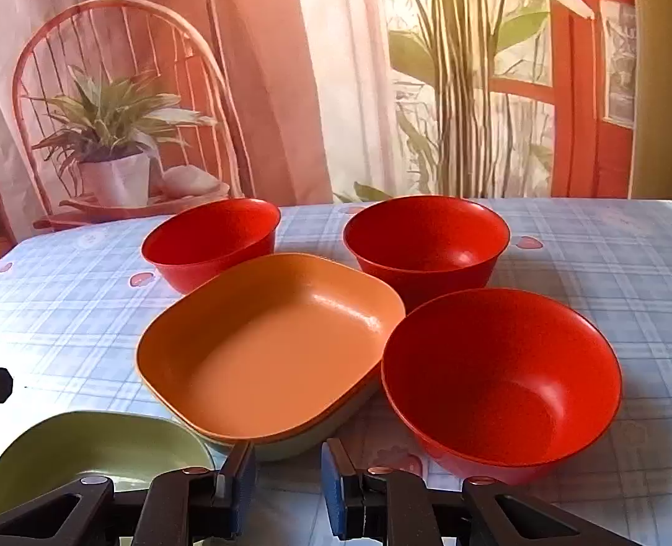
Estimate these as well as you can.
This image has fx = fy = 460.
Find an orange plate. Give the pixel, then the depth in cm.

(266, 354), 29.4 cm

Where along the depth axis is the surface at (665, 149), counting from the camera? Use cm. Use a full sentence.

Measured from the camera, the surface at (665, 149) is 45.7 cm away.

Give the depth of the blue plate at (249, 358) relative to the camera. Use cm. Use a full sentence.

This photo doesn't show any blue plate.

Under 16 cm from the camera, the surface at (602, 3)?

Nope.

